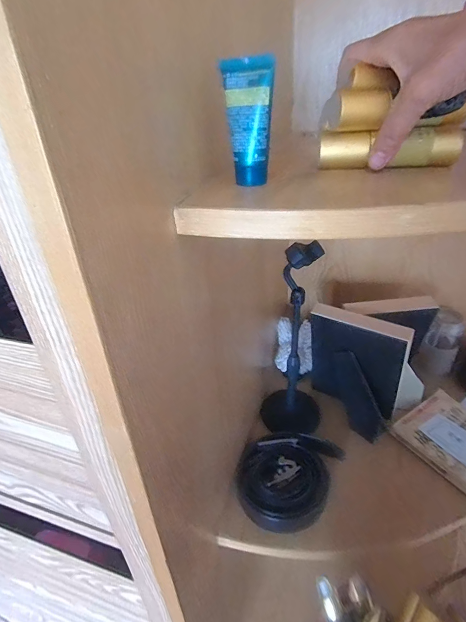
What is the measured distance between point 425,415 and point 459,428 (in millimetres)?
55

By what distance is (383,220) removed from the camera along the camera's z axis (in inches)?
9.95

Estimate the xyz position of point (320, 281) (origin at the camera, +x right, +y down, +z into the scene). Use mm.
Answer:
(189, -63, 775)

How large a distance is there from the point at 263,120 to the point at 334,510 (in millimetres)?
540

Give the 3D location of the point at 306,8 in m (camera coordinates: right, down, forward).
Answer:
(0.114, -0.466, 0.553)

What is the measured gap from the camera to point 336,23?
55.0cm

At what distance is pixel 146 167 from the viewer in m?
0.238

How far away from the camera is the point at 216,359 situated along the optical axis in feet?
1.398

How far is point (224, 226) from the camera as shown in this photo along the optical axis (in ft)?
0.878

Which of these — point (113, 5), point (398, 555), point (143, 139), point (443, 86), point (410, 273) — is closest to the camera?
point (113, 5)

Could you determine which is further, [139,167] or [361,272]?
[361,272]

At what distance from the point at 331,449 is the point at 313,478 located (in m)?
0.065

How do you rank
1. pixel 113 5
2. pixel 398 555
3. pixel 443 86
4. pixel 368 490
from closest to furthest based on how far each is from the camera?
1. pixel 113 5
2. pixel 443 86
3. pixel 398 555
4. pixel 368 490

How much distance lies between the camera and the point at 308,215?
0.252 m

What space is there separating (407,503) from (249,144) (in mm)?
556

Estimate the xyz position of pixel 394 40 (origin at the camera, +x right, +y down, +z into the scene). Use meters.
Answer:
(0.133, -0.222, 0.294)

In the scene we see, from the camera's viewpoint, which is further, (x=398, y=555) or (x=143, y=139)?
(x=398, y=555)

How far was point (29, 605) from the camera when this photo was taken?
3.438 feet

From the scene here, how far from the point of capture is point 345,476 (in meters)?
0.572

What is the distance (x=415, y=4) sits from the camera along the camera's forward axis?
51.9 cm

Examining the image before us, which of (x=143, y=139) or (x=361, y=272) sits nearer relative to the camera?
(x=143, y=139)

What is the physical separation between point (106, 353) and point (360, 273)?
0.641 meters

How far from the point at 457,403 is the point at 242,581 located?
0.633 metres
